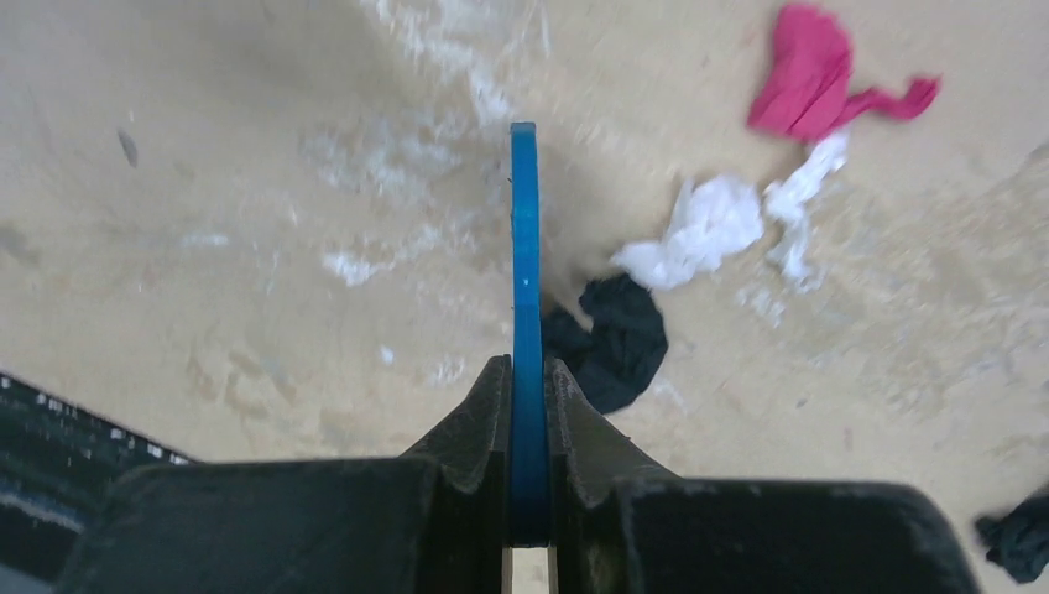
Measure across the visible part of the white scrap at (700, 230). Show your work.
True size ~ 6.6 cm
Opposite edges: (647, 287), (747, 183)
Size in the image = sqrt((747 - 647)**2 + (287 - 183)**2) = 144 px
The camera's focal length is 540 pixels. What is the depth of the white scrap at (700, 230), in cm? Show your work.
Depth = focal length * true size / size in the image = 540 * 6.6 / 144 = 24.8 cm
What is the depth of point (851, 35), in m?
0.232
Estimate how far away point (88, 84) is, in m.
0.234
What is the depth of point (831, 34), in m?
0.220
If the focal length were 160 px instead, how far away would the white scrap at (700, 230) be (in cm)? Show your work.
Depth = focal length * true size / size in the image = 160 * 6.6 / 144 = 7.3 cm
